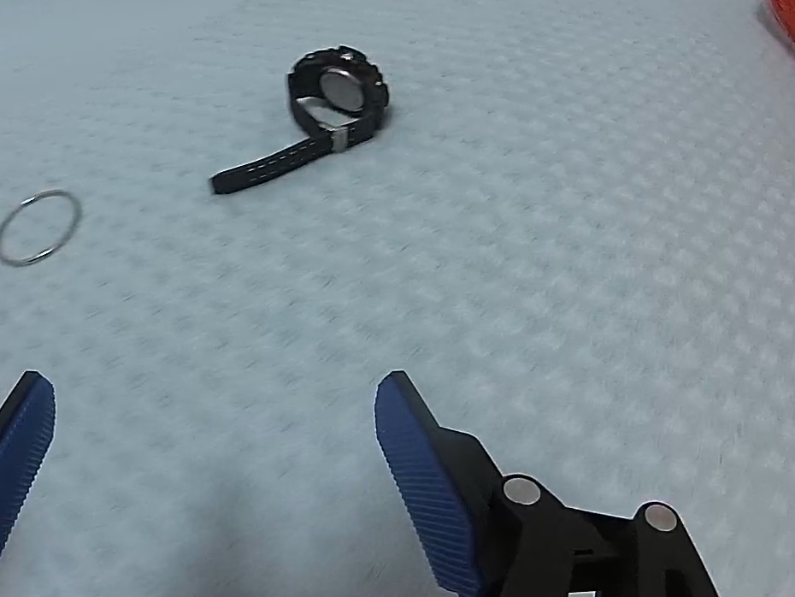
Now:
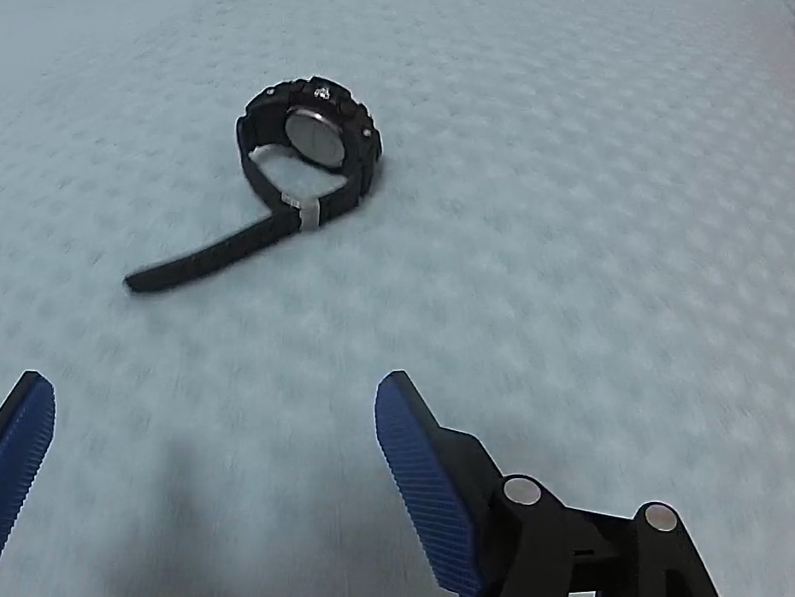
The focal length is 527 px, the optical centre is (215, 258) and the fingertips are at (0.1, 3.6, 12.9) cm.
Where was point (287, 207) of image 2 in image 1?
[324, 131]
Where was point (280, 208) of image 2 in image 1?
[319, 133]
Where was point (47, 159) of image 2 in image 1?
[131, 112]
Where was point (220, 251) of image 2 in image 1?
[277, 164]
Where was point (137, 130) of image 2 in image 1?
[205, 90]
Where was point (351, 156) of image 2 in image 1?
[368, 100]
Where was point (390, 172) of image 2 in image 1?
[397, 114]
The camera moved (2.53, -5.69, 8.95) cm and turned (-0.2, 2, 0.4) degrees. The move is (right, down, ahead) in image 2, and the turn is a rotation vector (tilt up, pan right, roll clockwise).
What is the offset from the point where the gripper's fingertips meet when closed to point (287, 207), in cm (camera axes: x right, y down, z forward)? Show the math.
Match in image 1: (324, 131)
Lens distortion: small
Corrected for the turn = (324, 131) rotated by (0.2, -2, -0.4) degrees = (304, 129)
Shift in y = 129 - 207 = -78 px
Pixels from centre = 129 - 258 = -129 px
Depth = (focal length * move down - pixels from centre * move ahead) / shift = (527 * (-5.69) - (-129) * 8.95) / (-78) = (-2998.63 - (-1154.55)) / (-78) = -1844.08 / (-78) = 23.6 cm
Right of the camera = (x - centre x) * depth / focal length = (287 - 215) * 23.6 / 527 = 3.2 cm
Down from the camera = (y - centre y) * depth / focal length = (207 - 258) * 23.6 / 527 = -2.3 cm
From the fingertips = (right, down, depth) - fingertips = (3.2, -2.3, 23.6) - (0.1, 3.6, 12.9) = (3.1, -5.9, 10.7) cm
Would the fingertips close on that exact spot? no
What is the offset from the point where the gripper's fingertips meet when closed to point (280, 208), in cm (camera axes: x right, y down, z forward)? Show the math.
Match in image 1: (319, 133)
Lens distortion: small
Corrected for the turn = (319, 133) rotated by (0.2, -2, -0.4) degrees = (299, 131)
Shift in y = 131 - 208 = -77 px
Pixels from centre = 131 - 258 = -127 px
Depth = (focal length * move down - pixels from centre * move ahead) / shift = (527 * (-5.69) - (-127) * 8.95) / (-77) = (-2998.63 - (-1136.65)) / (-77) = -1861.98 / (-77) = 24.2 cm
Right of the camera = (x - centre x) * depth / focal length = (280 - 215) * 24.2 / 527 = 3.0 cm
Down from the camera = (y - centre y) * depth / focal length = (208 - 258) * 24.2 / 527 = -2.3 cm
From the fingertips = (right, down, depth) - fingertips = (3.0, -2.3, 24.2) - (0.1, 3.6, 12.9) = (2.9, -5.9, 11.3) cm
Would the fingertips close on that exact spot? no
